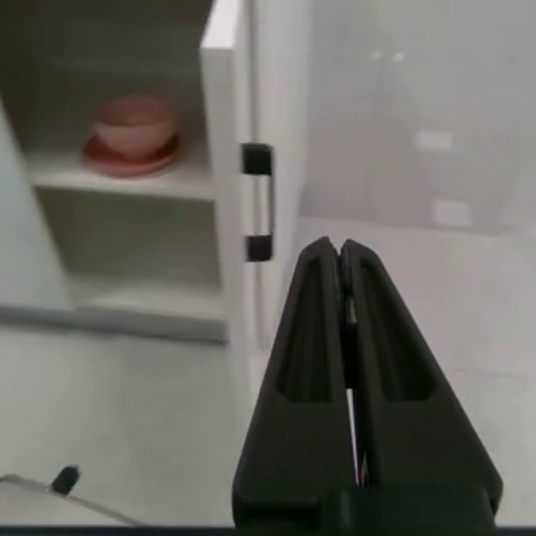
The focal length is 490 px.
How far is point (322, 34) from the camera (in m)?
1.067
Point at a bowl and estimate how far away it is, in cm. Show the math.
Position in the image: (136, 119)
Opposite edges: (94, 127), (174, 127)
Size in pixels = 174 - 94 = 80 px
True size: about 12.2 cm
Distance = focal length * true size / size in pixels = 490 * 12.2 / 80 = 74.7 cm
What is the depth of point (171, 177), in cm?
77.6
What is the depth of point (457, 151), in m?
1.221
